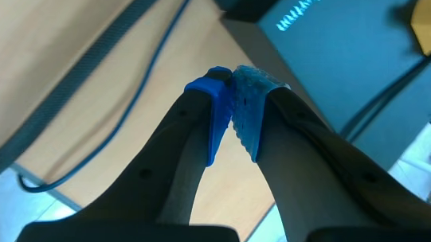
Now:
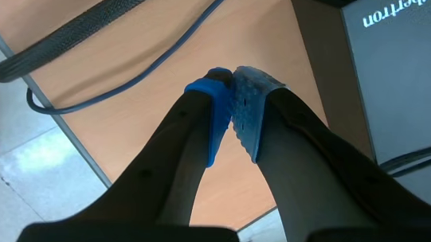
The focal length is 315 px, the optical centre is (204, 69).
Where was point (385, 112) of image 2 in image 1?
[326, 90]
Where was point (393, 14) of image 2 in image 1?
[300, 13]
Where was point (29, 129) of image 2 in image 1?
[28, 214]
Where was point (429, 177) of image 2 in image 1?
[385, 129]
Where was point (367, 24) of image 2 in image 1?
[282, 28]
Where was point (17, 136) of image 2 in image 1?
[18, 225]
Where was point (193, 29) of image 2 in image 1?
[147, 75]
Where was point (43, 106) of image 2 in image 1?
[36, 185]
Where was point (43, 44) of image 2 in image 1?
[21, 131]
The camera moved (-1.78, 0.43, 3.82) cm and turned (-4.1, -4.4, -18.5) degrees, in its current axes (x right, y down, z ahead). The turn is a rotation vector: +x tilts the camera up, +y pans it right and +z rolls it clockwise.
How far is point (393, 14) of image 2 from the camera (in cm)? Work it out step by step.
Same point in image 1: (300, 13)
Lens distortion: small
With the camera's turn undone = (300, 13) rotated by (4.1, 4.4, 18.5) degrees = (345, 27)
Parallax in x = 345 - 393 = -48 px
Pixels from centre = 345 - 204 = 141 px
Depth = (focal length · move right - pixels from centre · move ahead) / parallax = (315 · (-1.78) - 141 · 3.82) / (-48) = (-560.7 - 538.62) / (-48) = -1099.32 / (-48) = 22.9 cm
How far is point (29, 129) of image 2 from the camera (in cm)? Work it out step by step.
Same point in image 1: (28, 214)
Lens distortion: small
With the camera's turn undone = (28, 214) rotated by (4.1, 4.4, 18.5) degrees = (31, 128)
Parallax in x = 31 - 29 = 2 px, too small to triangulate
Estimated depth ≈ 101.7 cm
